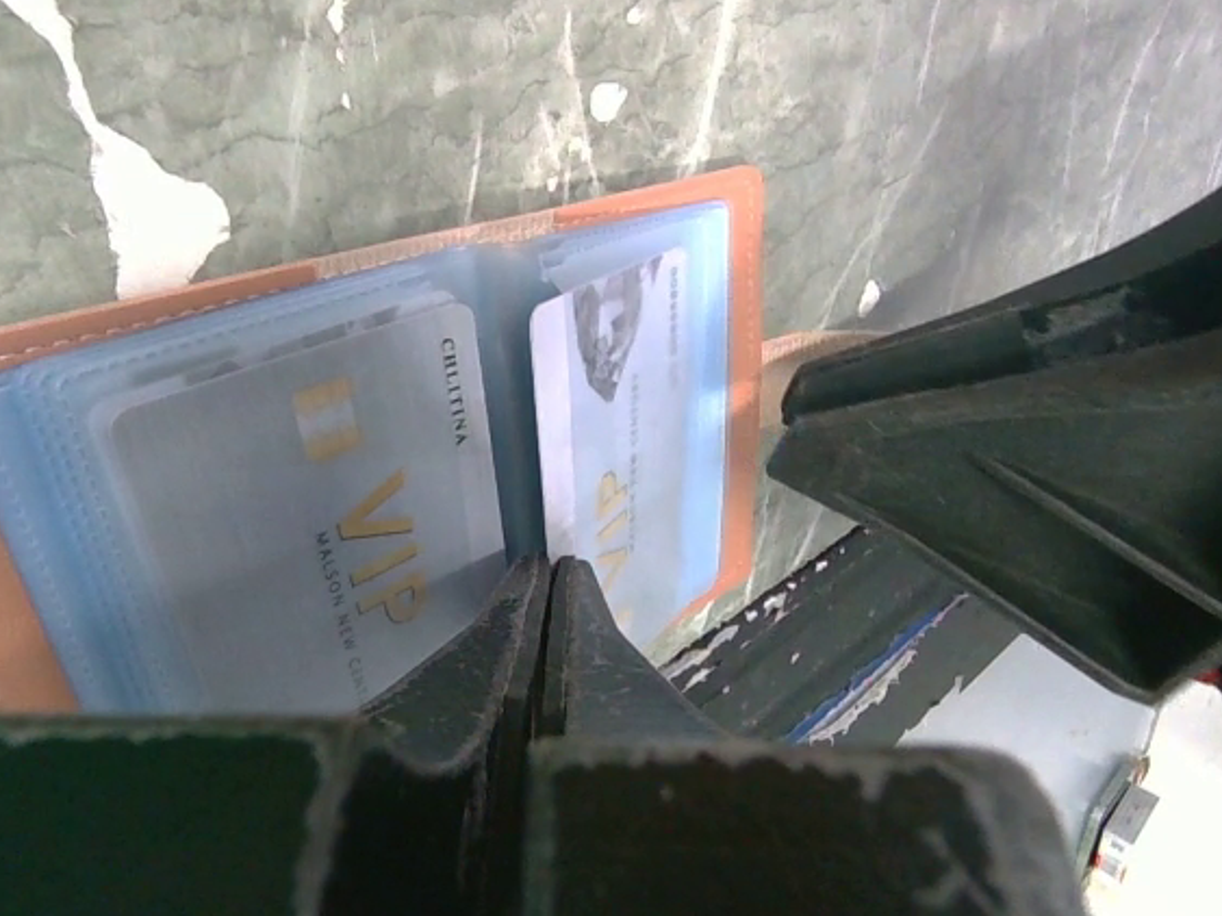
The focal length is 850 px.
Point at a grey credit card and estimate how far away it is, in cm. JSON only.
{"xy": [307, 495], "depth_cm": 11.5}
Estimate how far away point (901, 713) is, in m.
0.322
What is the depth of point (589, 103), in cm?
14.9
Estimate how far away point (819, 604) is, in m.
0.261
